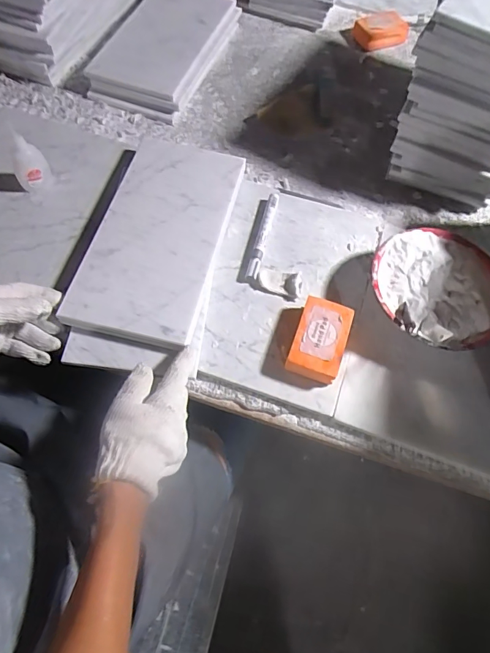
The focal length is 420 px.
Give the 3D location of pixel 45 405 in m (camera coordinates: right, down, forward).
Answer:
(-0.246, 0.097, 0.520)

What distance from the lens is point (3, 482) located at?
16.53 inches

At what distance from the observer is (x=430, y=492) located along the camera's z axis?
1.116m

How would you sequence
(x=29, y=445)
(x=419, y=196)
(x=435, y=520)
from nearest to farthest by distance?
(x=29, y=445) → (x=419, y=196) → (x=435, y=520)

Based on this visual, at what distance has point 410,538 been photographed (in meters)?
1.112

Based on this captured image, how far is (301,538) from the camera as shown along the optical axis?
1167 mm

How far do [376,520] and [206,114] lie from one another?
1070 millimetres

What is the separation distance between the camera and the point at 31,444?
0.471m

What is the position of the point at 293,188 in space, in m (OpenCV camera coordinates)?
(0.074, -0.210, 0.640)

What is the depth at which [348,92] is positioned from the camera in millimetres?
775

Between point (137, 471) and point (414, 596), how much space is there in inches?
40.43

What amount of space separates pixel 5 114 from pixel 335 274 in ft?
1.901

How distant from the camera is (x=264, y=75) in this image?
77.3 centimetres

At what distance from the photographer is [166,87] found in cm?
68.9

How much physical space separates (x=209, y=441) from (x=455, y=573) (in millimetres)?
913

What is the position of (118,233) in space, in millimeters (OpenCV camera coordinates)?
(-162, -119, 538)

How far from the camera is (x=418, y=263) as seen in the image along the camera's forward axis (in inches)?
20.58

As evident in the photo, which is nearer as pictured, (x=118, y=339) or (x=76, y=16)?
(x=118, y=339)

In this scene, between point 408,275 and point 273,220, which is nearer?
point 408,275

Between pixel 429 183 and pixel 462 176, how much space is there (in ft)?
0.148

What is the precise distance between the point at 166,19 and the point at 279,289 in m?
0.644

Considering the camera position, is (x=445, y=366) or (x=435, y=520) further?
(x=435, y=520)

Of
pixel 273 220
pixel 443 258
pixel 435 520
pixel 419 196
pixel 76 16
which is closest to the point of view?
pixel 443 258
